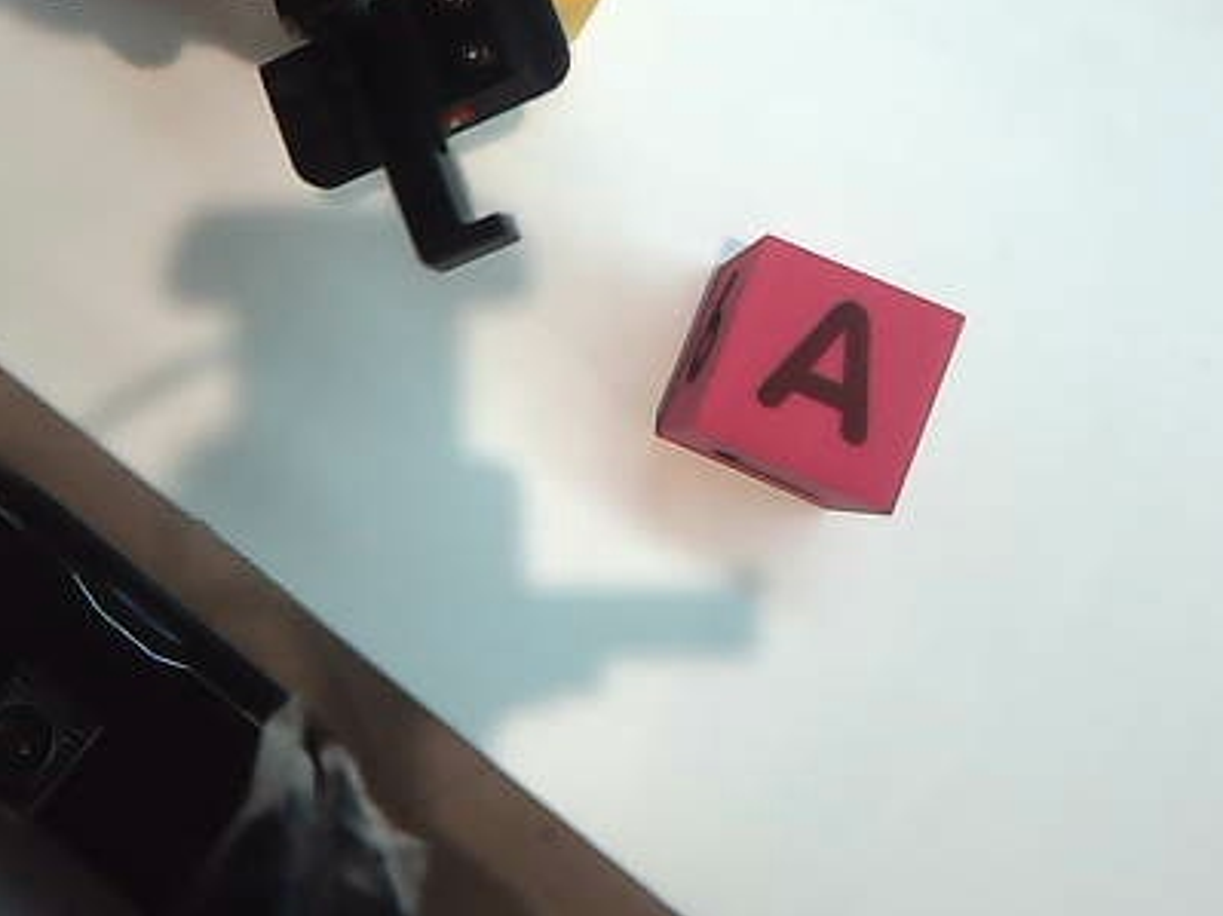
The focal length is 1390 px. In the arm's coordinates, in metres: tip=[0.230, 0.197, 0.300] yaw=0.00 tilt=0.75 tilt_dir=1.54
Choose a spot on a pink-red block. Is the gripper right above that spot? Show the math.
Pink-red block: pixel (810, 375)
Spot straight below the gripper: (386, 605)
Error right in the image ≈ 0.098 m
Error up in the image ≈ 0.057 m
Image right, in the arm's axes = (cos(yaw), sin(yaw)) = (cos(0.00), sin(0.00)) = (1.000, 0.000)
Image up, in the arm's axes = (-sin(yaw), cos(yaw)) = (0.000, 1.000)
Move = error right × image right + error up × image up = 0.098 × (1.000, 0.000) + 0.057 × (0.000, 1.000) = (0.098, 0.057) m
Target = tip + move = (0.230, 0.197) + (0.098, 0.057) = (0.328, 0.254) m
Distance to move = √(0.098² + 0.057²) = 0.113 m
Lined up (within 0.02 m)? 0.113 ≥ 0.02, so no
